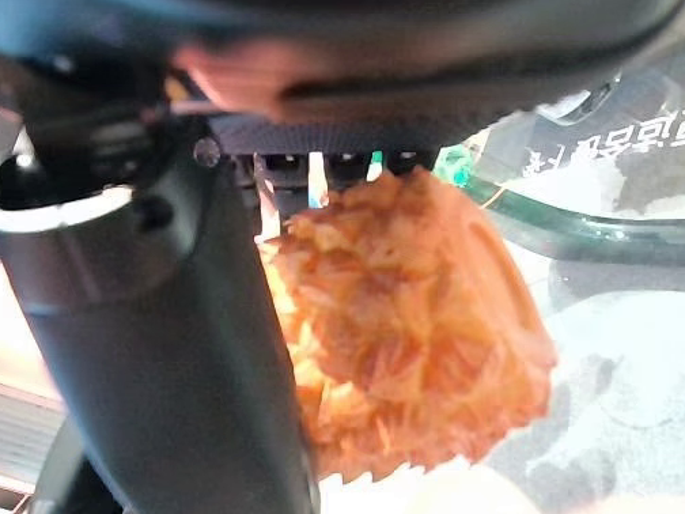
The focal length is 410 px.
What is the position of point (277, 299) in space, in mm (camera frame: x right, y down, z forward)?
(-15, 10, 92)

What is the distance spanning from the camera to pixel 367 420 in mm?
84

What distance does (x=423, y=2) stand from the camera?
4.5 centimetres

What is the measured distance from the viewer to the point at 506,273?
0.098m

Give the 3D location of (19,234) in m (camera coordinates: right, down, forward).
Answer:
(-0.038, -0.003, 0.045)

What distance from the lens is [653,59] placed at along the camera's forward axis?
35.6 centimetres

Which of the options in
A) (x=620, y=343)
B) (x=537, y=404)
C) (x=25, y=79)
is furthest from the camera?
(x=620, y=343)

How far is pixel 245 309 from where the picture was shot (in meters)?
0.064

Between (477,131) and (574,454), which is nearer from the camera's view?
(477,131)

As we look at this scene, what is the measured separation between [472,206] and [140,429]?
83 millimetres

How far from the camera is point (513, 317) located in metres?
0.093

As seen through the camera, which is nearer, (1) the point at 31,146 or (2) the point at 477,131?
(1) the point at 31,146

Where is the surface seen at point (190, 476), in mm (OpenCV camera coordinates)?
(-27, 39, 70)

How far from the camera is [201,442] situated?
0.067 metres

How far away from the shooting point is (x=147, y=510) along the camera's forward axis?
73 mm

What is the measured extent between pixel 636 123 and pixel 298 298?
0.371 m

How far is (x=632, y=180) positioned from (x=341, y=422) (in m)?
0.339

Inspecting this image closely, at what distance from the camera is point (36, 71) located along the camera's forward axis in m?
0.046

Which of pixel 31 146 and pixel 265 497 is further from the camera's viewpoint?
pixel 265 497

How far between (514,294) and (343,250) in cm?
4.0

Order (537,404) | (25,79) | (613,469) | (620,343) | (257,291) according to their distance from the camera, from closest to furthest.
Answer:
(25,79)
(257,291)
(537,404)
(613,469)
(620,343)

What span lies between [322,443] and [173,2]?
0.079m

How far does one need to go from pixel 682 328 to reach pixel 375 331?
0.250m
